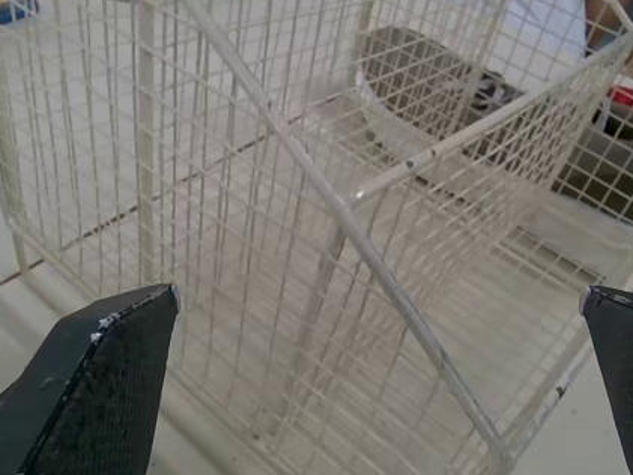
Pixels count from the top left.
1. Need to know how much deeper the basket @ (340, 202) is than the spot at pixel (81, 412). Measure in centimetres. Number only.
6.3
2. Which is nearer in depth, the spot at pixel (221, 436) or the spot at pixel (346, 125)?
spot at pixel (221, 436)
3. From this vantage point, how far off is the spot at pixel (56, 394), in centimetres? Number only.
6.2
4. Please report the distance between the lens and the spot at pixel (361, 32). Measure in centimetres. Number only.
38.7
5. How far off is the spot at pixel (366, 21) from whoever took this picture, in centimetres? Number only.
38.3
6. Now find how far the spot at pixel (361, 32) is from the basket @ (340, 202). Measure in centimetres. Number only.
28.9
